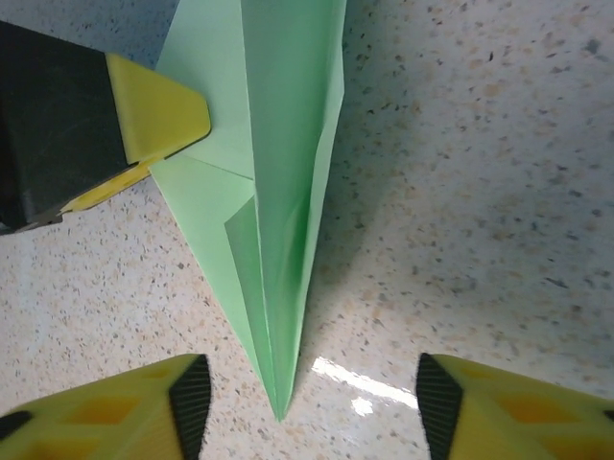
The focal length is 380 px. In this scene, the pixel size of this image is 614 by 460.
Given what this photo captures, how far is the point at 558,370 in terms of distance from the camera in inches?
4.40

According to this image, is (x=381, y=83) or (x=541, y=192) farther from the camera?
(x=381, y=83)

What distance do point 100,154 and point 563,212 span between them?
0.472ft

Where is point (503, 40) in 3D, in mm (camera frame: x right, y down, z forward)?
(61, -61, 117)

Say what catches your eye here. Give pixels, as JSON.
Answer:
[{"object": "paper plane", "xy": [289, 192]}]

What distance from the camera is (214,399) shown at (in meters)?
0.180

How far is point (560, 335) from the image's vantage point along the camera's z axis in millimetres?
111

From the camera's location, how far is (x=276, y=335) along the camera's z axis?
0.138m

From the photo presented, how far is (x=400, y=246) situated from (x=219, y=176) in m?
0.077

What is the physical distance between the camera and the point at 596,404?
64 mm

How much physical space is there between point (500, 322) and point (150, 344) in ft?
0.567

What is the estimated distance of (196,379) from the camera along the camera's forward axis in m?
0.084

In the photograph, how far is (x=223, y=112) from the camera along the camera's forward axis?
0.489 ft

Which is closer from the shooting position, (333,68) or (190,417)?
(190,417)

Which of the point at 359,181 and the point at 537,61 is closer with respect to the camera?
the point at 537,61

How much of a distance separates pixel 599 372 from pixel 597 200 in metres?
0.049

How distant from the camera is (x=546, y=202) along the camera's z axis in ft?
0.369

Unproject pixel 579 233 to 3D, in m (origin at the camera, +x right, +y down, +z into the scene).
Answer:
(0.079, 0.000, 0.108)
